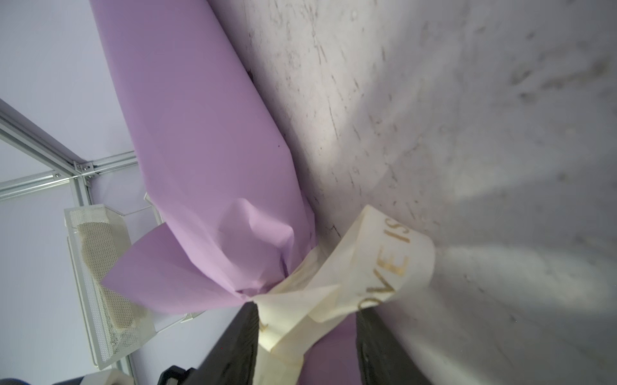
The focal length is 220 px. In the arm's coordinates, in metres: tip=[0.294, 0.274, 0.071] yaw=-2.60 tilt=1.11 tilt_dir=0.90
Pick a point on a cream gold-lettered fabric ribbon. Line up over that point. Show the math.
Cream gold-lettered fabric ribbon: pixel (382, 258)
Spot straight below the gripper: (391, 254)
Error right in the picture ≈ 0.005 m (measured parallel to the ground, though from here the point appears left of the landing spot)
Error up in the picture ≈ 0.022 m
Picture right, in the arm's axes = (cos(yaw), sin(yaw)) = (cos(-2.60), sin(-2.60)) = (-0.857, -0.516)
Picture up, in the arm's axes = (-sin(yaw), cos(yaw)) = (0.516, -0.857)
Move = error right × picture right + error up × picture up = 0.005 × (-0.857, -0.516) + 0.022 × (0.516, -0.857) = (0.007, -0.021) m
Goal = tip + move = (0.294, 0.274) + (0.007, -0.021) = (0.301, 0.253) m
Length of the move = √(0.007² + (-0.021)²) = 0.022 m
Lined up to begin with (within 0.02 m)? 0.022 ≥ 0.02, so no
